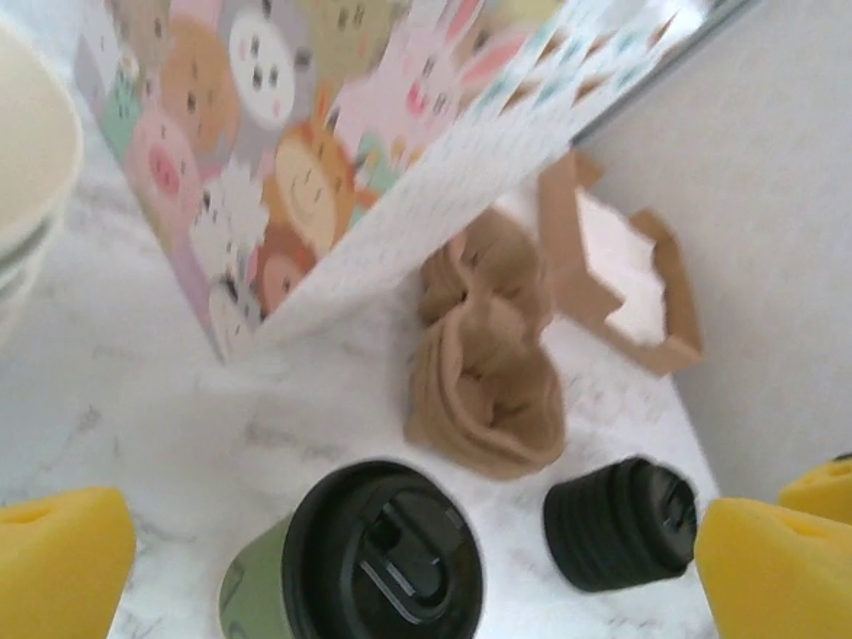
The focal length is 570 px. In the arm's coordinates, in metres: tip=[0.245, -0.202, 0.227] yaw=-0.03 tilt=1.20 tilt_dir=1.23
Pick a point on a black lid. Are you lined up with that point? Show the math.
Black lid: pixel (381, 558)
Where the gripper would land if it went straight down: (100, 630)
Gap right in the image ≈ 0.060 m
Gap up in the image ≈ 0.019 m
Image right, in the arm's axes = (cos(yaw), sin(yaw)) = (cos(-0.03), sin(-0.03)) = (1.000, -0.030)
Image up, in the arm's axes = (-sin(yaw), cos(yaw)) = (0.030, 1.000)
Move = gap right × image right + gap up × image up = 0.060 × (1.000, -0.030) + 0.019 × (0.030, 1.000) = (0.061, 0.017) m
Target = tip + move = (0.245, -0.202) + (0.061, 0.017) = (0.306, -0.185) m
Length of the move = √(0.061² + 0.017²) = 0.063 m
Lined up (within 0.02 m)? 0.063 ≥ 0.02, so no
